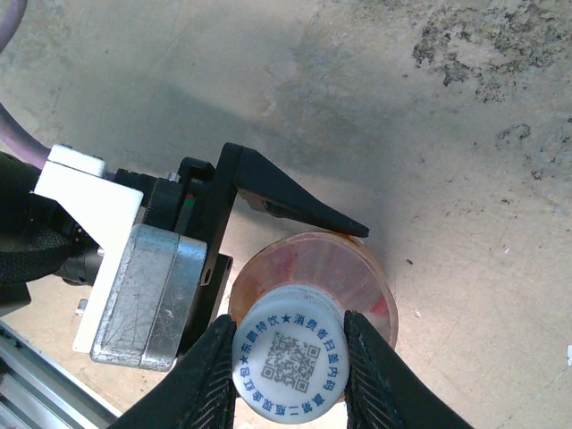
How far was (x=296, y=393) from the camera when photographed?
3.25 inches

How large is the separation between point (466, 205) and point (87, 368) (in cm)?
36.0

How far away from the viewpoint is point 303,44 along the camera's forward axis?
0.282 m

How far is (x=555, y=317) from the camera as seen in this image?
0.231 metres

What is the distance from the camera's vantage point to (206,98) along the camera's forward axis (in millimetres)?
303

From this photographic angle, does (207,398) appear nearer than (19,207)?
Yes

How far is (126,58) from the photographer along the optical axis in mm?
327

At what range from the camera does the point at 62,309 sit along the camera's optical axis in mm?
338

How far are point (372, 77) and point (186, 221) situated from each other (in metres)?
0.188

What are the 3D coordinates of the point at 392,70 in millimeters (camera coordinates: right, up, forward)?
(81, 107, 263)

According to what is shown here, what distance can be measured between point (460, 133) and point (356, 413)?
226mm

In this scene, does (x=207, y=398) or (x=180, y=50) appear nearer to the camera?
(x=207, y=398)

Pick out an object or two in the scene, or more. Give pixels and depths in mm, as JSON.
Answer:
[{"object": "orange bottle shoulder", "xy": [326, 268], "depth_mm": 144}, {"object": "white cap", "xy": [288, 359], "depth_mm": 83}]

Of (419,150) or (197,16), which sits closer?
(419,150)

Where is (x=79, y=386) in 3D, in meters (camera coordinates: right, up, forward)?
(-0.197, -0.166, 0.331)

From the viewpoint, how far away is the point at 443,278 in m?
0.250

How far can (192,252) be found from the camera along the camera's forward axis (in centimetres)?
10.7

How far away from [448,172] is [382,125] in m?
0.059
